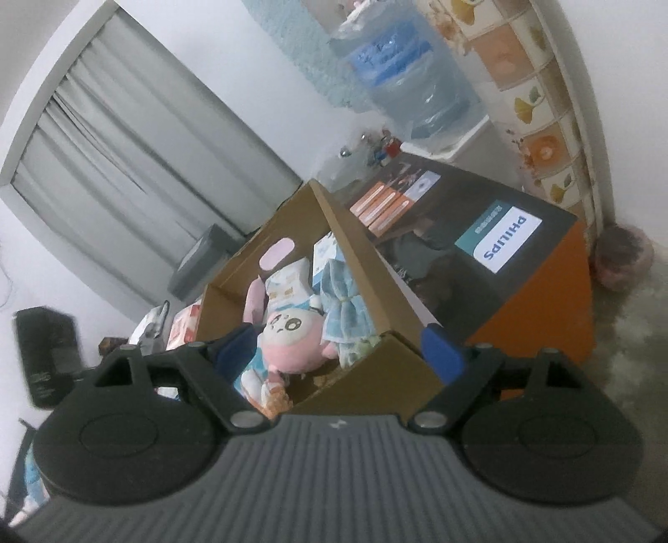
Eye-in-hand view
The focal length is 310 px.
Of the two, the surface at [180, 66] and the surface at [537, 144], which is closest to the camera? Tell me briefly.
Going with the surface at [537, 144].
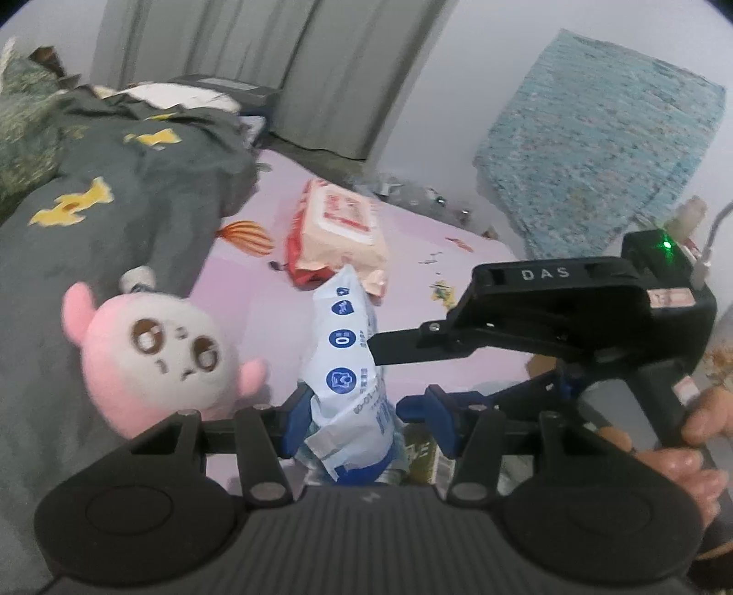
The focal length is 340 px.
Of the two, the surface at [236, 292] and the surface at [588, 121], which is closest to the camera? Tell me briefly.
Going with the surface at [236, 292].
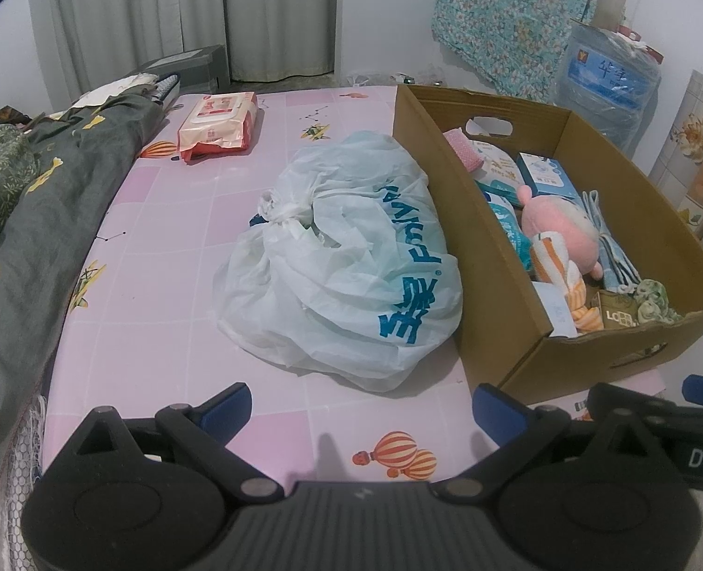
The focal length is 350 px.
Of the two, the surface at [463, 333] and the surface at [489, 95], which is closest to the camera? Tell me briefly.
Going with the surface at [463, 333].
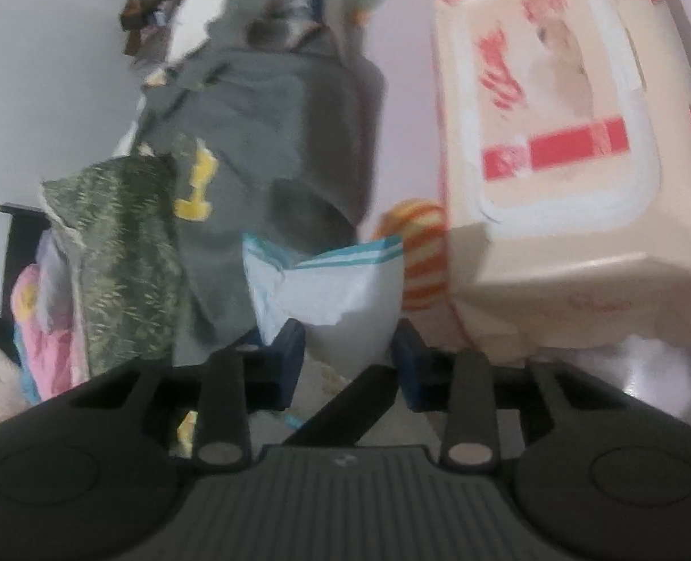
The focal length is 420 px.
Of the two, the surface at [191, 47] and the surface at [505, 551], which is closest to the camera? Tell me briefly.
Going with the surface at [505, 551].
